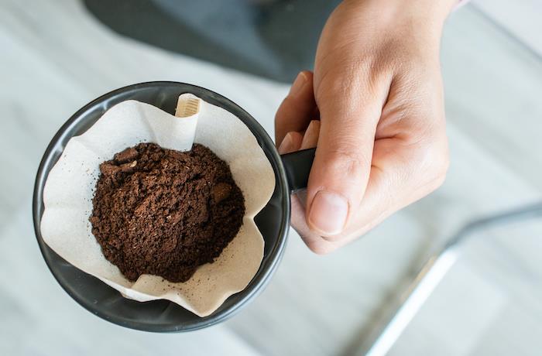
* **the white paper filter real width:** 9.9cm.
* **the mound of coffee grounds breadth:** 7.2cm.
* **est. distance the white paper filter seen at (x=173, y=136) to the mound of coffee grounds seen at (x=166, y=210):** 3.6cm.
